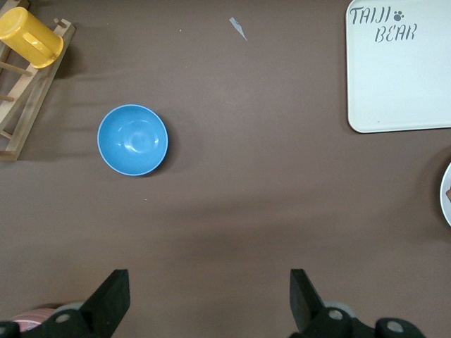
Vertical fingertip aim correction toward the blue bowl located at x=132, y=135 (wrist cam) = Up.
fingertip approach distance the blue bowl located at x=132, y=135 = 39.4 cm.
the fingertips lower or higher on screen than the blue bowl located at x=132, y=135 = Lower.
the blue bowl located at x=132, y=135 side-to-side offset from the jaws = Left: 18.3 cm.
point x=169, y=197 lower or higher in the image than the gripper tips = Higher.
